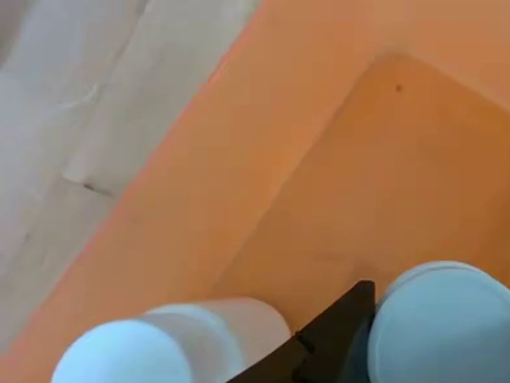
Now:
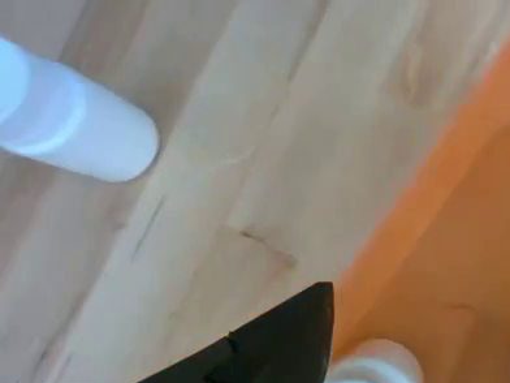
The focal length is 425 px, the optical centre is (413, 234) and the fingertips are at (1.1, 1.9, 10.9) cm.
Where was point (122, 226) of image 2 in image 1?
out of view
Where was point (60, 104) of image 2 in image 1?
out of view
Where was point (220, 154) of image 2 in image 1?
[56, 97]
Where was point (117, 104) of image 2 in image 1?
out of view
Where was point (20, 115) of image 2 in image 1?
out of view
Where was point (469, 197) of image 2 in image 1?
[343, 135]
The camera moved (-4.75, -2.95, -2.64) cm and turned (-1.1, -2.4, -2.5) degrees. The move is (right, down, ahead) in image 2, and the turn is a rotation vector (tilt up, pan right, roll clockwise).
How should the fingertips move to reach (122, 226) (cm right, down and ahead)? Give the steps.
Same point in image 1: out of view, so can't triangulate
Estimated depth ≈ 21.2 cm
Right of the camera ≈ -14.7 cm
Down from the camera ≈ -0.4 cm
From the fingertips = (right, down, depth) − fingertips = (-14.7, -0.4, 21.2) − (1.1, 1.9, 10.9) = (-15.8, -2.3, 10.3) cm
Between the fingers? no
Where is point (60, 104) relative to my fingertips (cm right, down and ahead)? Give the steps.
Same point in image 1: out of view, so can't triangulate
Estimated depth ≈ 16.2 cm
Right of the camera ≈ -13.7 cm
Down from the camera ≈ -5.0 cm
From the fingertips = (right, down, depth) − fingertips = (-13.7, -5.0, 16.2) − (1.1, 1.9, 10.9) = (-14.8, -6.9, 5.3) cm
Between the fingers? no
